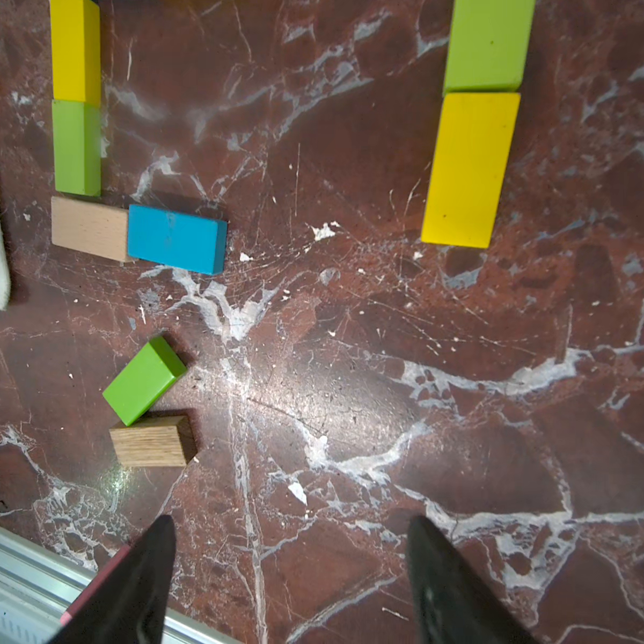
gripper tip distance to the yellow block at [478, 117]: 17 cm
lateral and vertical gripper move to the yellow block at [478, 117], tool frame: 8 cm to the right, 9 cm up
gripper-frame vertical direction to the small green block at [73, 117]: up
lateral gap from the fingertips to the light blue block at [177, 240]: 7 cm to the left
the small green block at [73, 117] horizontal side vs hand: left
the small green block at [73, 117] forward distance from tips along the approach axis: 18 cm
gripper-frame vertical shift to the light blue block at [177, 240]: 3 cm up
